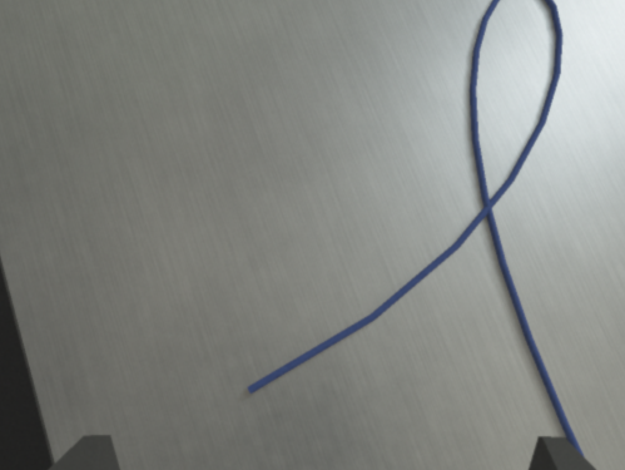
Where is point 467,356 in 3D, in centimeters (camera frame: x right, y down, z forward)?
(6.3, 4.9, 20.3)

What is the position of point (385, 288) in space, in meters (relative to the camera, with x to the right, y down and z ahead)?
(0.030, 0.022, 0.208)

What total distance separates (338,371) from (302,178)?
8.1 centimetres

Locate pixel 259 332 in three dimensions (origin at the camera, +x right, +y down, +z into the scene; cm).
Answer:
(-2.1, 3.9, 20.4)

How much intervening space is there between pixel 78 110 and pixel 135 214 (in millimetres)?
53

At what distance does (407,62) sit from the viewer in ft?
0.747

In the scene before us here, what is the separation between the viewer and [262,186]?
0.216 m

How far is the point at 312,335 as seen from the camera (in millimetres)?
204

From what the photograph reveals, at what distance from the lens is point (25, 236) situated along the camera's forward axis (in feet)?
0.691

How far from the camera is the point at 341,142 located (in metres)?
0.220

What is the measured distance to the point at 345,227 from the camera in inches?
8.38

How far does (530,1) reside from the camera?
0.770ft

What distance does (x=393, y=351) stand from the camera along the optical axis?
203 mm

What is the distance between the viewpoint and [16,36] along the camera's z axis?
0.227 meters
